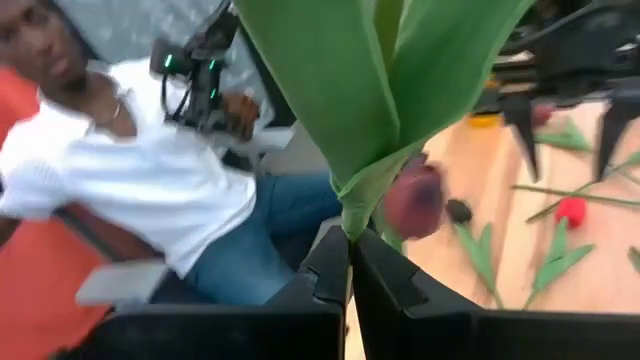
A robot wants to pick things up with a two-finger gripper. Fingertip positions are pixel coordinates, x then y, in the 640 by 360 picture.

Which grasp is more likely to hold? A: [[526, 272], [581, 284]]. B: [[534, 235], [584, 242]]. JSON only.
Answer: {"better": "B", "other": "slips"}

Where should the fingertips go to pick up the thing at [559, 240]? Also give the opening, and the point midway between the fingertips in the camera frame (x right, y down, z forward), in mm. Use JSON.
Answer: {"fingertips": [[541, 241], [582, 252]], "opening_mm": 46, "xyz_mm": [325, 88, 434]}

